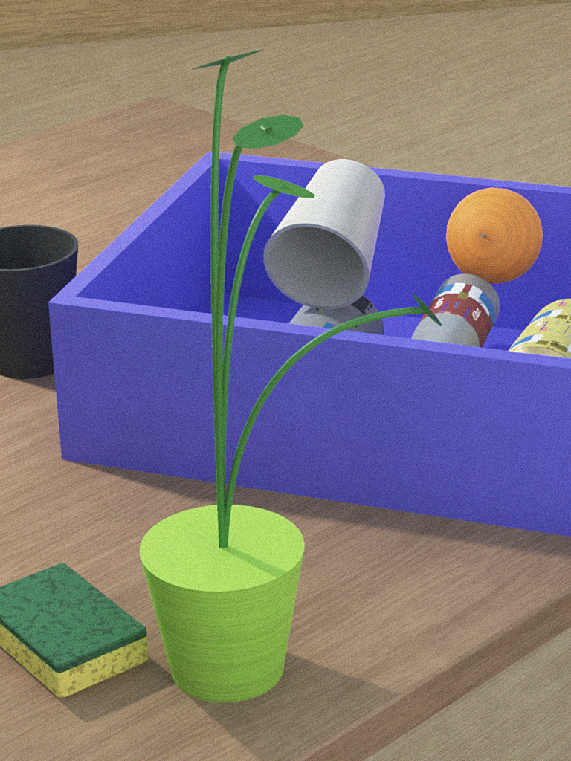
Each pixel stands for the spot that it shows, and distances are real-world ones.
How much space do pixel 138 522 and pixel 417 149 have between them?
2.693 metres

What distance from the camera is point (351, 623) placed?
119.7 centimetres

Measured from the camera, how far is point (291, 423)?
1313mm

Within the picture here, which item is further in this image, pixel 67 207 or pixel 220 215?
pixel 67 207

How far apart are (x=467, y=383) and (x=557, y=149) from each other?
107.00 inches

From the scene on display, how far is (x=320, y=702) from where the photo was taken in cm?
112.7

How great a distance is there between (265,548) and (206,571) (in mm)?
40

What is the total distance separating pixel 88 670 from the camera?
1138 millimetres

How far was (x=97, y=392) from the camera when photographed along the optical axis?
1353 millimetres

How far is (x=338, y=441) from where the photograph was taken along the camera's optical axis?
1.307m

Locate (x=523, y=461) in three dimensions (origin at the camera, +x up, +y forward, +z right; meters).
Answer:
(-0.052, 1.268, 0.151)

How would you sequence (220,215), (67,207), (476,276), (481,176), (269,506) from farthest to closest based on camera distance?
(481,176) → (67,207) → (220,215) → (476,276) → (269,506)

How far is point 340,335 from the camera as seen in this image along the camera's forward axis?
127.8cm

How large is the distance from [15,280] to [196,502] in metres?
0.239

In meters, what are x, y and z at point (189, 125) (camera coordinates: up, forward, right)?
(0.256, 2.001, -0.096)

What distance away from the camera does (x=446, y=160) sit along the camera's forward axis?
3.867 metres

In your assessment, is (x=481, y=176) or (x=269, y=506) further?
(x=481, y=176)

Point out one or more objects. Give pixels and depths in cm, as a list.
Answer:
- sponge [68,631]: 115.4 cm
